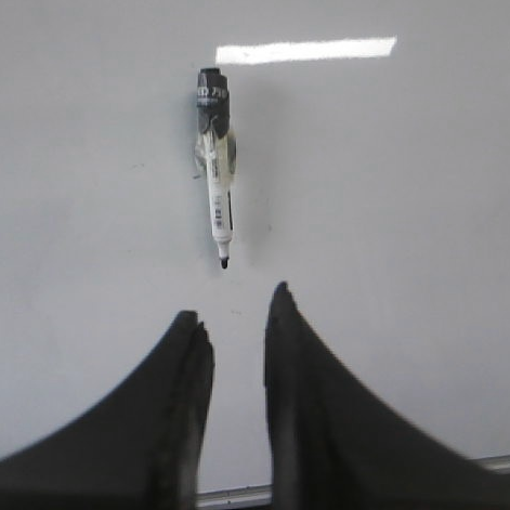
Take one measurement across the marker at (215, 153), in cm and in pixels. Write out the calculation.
Physical size ≈ 11.7 cm
Edges: (215, 68), (215, 242)
Size in the image = 242 - 68 = 174 px
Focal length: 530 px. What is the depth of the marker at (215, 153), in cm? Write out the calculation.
Distance = focal length · physical size / size in the image = 530 · 11.7 / 174 = 35.6 cm
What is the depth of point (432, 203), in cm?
40.2
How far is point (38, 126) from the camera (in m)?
0.36
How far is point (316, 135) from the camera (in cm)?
38.2
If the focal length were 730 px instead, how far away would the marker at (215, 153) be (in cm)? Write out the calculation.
Distance = focal length · physical size / size in the image = 730 · 11.7 / 174 = 49.1 cm
